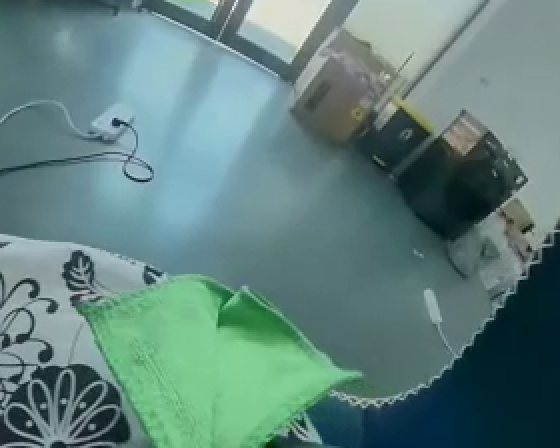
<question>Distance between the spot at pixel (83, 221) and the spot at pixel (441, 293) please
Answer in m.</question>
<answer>1.841 meters.</answer>
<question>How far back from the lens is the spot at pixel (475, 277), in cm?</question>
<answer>256.6 centimeters.</answer>
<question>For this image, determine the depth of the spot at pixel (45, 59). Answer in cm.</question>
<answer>103.3 centimeters.</answer>
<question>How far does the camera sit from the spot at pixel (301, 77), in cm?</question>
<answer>257.4 centimeters.</answer>
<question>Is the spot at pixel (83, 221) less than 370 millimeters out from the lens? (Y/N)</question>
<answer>N.</answer>
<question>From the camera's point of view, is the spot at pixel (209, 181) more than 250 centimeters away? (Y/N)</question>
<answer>N.</answer>
